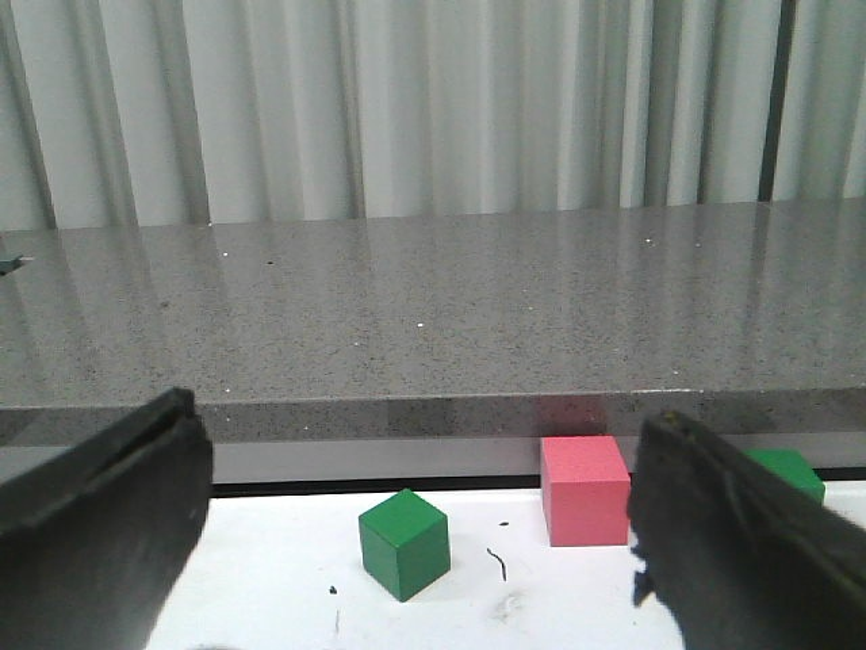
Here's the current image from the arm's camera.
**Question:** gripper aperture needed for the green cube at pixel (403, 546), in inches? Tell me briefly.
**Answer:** 3.0 inches or so.

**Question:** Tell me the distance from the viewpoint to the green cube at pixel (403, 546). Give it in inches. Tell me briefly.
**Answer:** About 18.2 inches.

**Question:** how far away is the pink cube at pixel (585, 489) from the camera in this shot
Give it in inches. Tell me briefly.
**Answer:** Estimated at 19.7 inches.

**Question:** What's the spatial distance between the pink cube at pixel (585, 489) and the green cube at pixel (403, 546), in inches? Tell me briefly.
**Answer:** 5.6 inches

